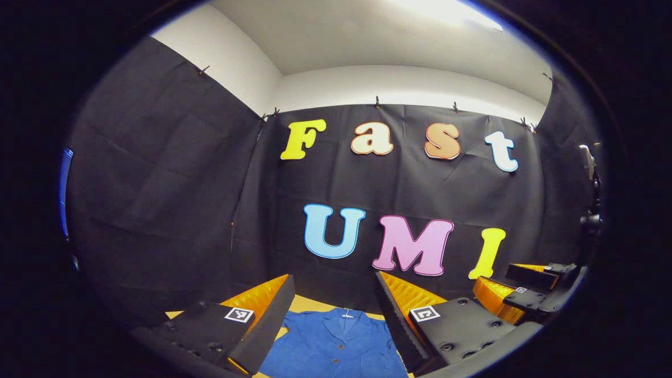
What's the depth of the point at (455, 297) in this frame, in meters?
0.644 meters
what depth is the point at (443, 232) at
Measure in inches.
30.1 inches
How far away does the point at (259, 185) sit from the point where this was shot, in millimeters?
1167 millimeters
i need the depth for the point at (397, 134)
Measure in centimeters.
96.2 centimeters
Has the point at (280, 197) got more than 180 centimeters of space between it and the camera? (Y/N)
N
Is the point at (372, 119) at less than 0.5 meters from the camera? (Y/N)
N
